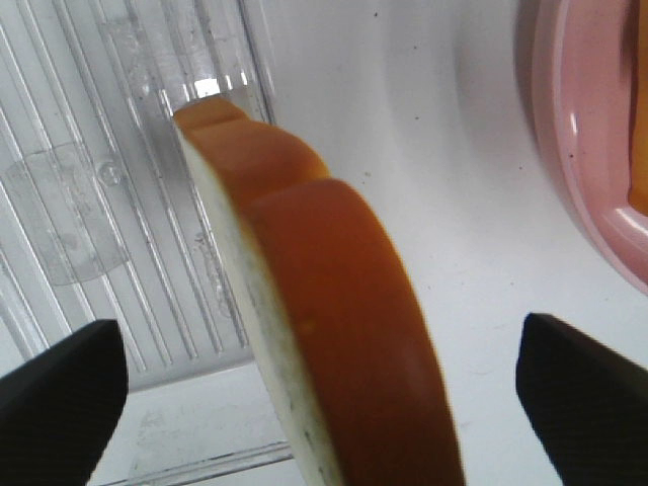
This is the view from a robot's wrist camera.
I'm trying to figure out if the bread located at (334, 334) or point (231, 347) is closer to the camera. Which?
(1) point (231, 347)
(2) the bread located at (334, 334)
(2)

